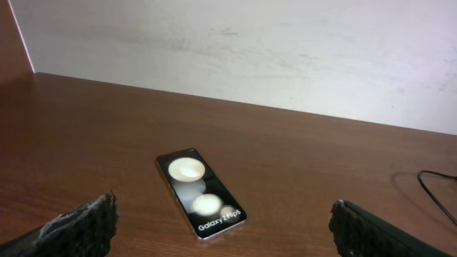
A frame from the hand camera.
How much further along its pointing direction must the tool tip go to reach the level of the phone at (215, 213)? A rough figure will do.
15 centimetres.
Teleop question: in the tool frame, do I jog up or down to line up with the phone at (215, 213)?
Down.
